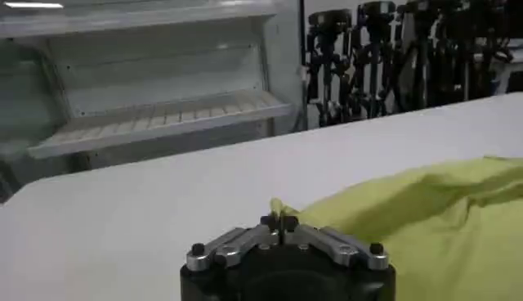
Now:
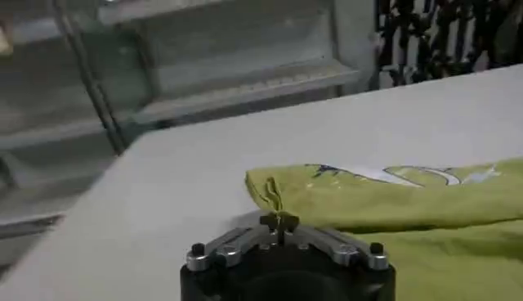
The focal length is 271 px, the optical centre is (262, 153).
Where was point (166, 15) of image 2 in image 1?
[79, 35]
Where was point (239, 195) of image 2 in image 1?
[143, 279]
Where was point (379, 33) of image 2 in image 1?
[305, 70]
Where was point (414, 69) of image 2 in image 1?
[337, 104]
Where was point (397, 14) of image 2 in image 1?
[320, 53]
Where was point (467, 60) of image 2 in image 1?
[379, 97]
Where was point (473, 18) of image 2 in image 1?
[381, 62]
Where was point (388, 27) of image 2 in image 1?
[313, 64]
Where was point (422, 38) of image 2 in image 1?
[342, 76]
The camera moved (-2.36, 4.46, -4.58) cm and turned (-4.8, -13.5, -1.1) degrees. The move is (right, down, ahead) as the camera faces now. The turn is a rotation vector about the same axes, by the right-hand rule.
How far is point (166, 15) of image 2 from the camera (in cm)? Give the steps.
In image 1: (79, 35)
Lens distortion: small
With the camera's turn undone = (79, 35) rotated by (4.8, 13.5, 1.1) degrees = (158, 20)
Disparity in x = 158 − 166 = -8 px, too small to triangulate
Depth by eye ≈ 123.7 cm
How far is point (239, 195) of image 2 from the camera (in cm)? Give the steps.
In image 1: (143, 279)
Lens distortion: small
With the camera's turn undone = (143, 279) rotated by (4.8, 13.5, 1.1) degrees = (214, 243)
Disparity in y = 243 − 195 = 48 px
Pixels from centre = 243 − 153 = 90 px
Depth = (focal length × move down − pixels from centre × move ahead) ÷ disparity = (271 × 4.46 − 90 × (-4.58)) ÷ 48 = (1208.66 − (-412.2)) ÷ 48 = 1620.86 ÷ 48 = 33.8 cm
